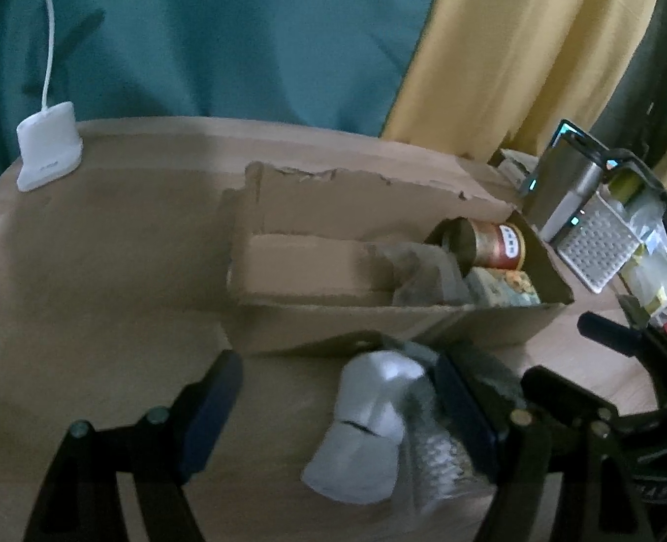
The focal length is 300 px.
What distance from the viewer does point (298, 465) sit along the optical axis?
0.146 m

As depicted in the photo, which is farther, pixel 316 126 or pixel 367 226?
pixel 316 126

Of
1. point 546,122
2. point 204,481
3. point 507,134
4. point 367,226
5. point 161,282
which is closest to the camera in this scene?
point 204,481

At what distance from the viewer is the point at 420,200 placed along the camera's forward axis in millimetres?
249

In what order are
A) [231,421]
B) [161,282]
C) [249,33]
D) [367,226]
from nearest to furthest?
[231,421] → [161,282] → [367,226] → [249,33]

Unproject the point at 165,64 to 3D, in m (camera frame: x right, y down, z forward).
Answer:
(-0.243, -0.300, 0.311)

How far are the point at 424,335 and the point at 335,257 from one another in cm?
10.5

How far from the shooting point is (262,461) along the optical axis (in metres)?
0.143

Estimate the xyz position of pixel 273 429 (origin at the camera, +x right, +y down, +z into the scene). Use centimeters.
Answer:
(-3.5, 9.2, 15.8)

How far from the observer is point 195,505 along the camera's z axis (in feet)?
0.378

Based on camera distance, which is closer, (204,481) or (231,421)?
(204,481)

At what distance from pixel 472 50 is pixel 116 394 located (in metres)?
0.562

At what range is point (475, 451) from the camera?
69 mm

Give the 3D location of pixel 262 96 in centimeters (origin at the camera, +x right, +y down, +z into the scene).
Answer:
(-10.7, -26.1, 39.1)

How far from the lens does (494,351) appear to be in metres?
0.227

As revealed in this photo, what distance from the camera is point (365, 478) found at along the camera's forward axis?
122 mm

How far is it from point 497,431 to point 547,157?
1.406 ft

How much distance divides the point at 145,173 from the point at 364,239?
25.5 cm

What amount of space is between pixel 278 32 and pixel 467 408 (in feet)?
1.458

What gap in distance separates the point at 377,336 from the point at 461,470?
0.095 m

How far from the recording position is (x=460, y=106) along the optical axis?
1.363 ft

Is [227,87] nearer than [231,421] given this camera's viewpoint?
No

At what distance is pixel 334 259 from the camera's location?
25.0cm
